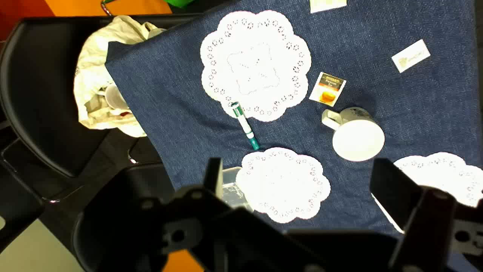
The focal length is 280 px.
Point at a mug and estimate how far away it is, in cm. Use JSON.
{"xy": [357, 139], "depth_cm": 56.3}
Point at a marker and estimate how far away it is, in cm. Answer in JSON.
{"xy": [235, 107], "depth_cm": 65.9}
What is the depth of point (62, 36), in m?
0.74
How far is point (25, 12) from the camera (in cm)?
142.8
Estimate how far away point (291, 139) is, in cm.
68.3
